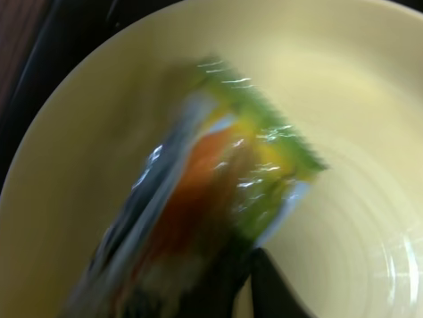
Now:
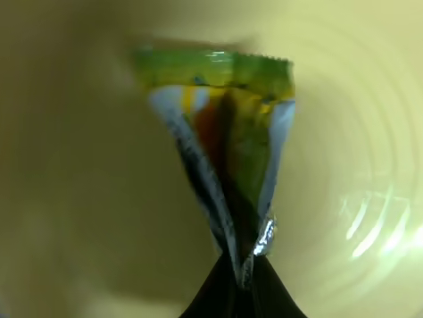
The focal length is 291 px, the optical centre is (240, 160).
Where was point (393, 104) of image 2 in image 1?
[365, 186]
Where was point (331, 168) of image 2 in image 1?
[326, 255]
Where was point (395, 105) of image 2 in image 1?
[367, 187]
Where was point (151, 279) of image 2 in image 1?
out of view
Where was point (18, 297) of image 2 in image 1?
out of view
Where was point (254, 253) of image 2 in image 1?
on the gripper
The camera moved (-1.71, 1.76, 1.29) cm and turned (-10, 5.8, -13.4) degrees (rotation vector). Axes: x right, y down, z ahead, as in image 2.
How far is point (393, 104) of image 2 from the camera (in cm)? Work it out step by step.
In image 1: (365, 186)
Lens distortion: small
With the camera's turn undone = (365, 186) rotated by (10, -5.8, 13.4) degrees = (328, 159)
Shift in x = 328 − 393 = -65 px
Pixels from centre = 328 − 240 = 88 px
Depth = (focal length × move right − pixels from centre × move ahead) / shift = (291 × (-1.71) − 88 × 1.29) / (-65) = (-497.61 − 113.52) / (-65) = -611.13 / (-65) = 9.4 cm
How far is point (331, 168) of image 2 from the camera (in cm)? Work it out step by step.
In image 1: (326, 255)
Lens distortion: small
With the camera's turn undone = (326, 255) rotated by (10, -5.8, 13.4) degrees = (275, 213)
Shift in x = 275 − 331 = -56 px
Pixels from centre = 275 − 240 = 35 px
Depth = (focal length × move right − pixels from centre × move ahead) / shift = (291 × (-1.71) − 35 × 1.29) / (-56) = (-497.61 − 45.15) / (-56) = -542.76 / (-56) = 9.7 cm
